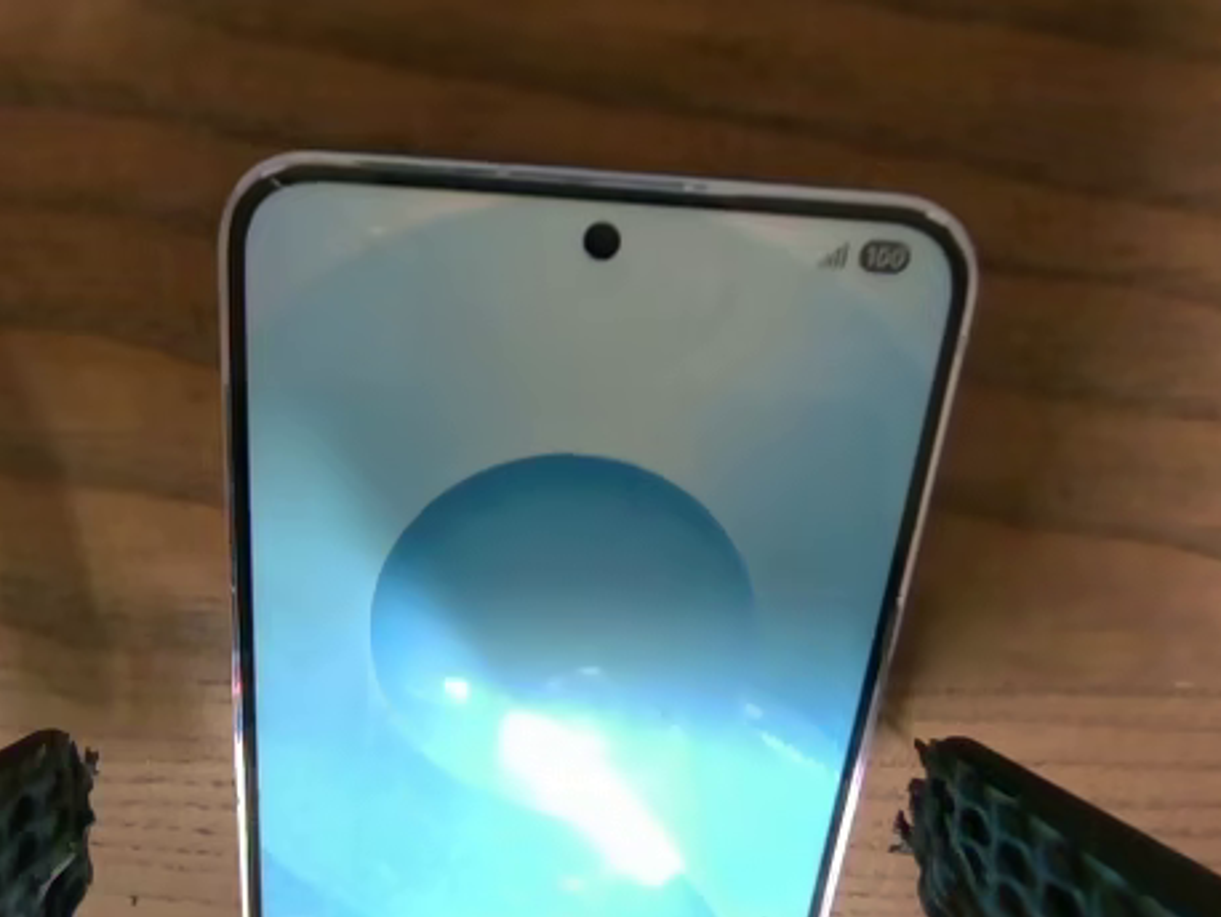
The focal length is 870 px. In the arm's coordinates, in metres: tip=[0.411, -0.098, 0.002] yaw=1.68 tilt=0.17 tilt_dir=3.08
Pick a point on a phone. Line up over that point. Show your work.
Phone: at (566, 534)
Spot straight below the gripper: (485, 767)
Error right in the image ≈ 0.008 m
Error up in the image ≈ 0.028 m
Image right, in the arm's axes = (cos(yaw), sin(yaw)) = (cos(1.68), sin(1.68)) = (-0.109, 0.994)
Image up, in the arm's axes = (-sin(yaw), cos(yaw)) = (-0.994, -0.109)
Move = error right × image right + error up × image up = 0.008 × (-0.109, 0.994) + 0.028 × (-0.994, -0.109) = (-0.029, 0.005) m
Target = tip + move = (0.411, -0.098) + (-0.029, 0.005) = (0.382, -0.093) m
Length of the move = √((-0.029)² + 0.005²) = 0.029 m
Lined up before the move (within 0.02 m)? 0.029 ≥ 0.02, so no
